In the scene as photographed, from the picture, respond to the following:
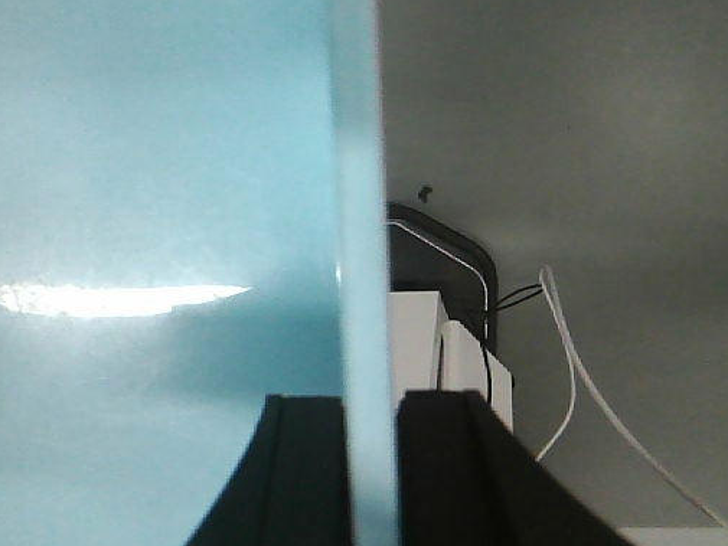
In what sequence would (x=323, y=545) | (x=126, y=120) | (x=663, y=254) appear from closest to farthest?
(x=323, y=545) → (x=126, y=120) → (x=663, y=254)

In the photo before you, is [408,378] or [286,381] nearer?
[286,381]

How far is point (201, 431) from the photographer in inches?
6.90

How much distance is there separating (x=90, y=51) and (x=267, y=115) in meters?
0.043

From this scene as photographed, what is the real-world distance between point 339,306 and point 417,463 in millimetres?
88

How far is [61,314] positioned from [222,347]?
4.0 centimetres

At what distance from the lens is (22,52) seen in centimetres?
16.2

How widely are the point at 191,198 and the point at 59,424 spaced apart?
0.067 metres

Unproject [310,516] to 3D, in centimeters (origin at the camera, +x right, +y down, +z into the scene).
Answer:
(-0.6, 2.9, 8.5)

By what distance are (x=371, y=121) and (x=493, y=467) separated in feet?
0.153

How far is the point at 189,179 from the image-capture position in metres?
0.162

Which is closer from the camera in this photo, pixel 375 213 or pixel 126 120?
pixel 375 213

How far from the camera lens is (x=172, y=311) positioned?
16.9 centimetres

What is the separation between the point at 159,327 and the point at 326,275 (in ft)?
0.139

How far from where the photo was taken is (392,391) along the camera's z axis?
93 millimetres

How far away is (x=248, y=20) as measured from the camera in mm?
162

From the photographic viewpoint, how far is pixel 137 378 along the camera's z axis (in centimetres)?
17.3

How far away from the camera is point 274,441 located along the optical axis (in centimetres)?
9.9

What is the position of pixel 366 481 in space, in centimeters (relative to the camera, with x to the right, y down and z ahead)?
(0.0, 2.7, 9.1)

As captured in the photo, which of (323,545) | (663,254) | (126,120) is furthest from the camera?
(663,254)

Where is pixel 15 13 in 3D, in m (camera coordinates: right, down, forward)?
(-0.081, -0.061, 0.163)

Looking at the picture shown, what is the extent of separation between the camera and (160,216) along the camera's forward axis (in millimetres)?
165

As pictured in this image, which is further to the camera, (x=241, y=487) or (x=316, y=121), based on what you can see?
(x=316, y=121)
